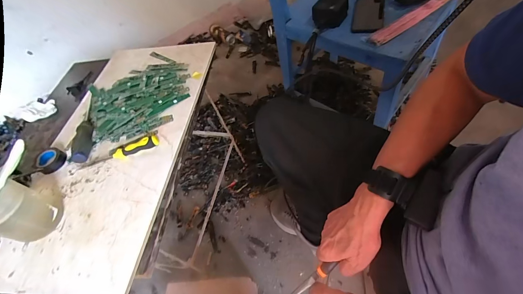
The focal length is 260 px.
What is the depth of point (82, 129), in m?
0.559
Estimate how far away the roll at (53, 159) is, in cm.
53.6
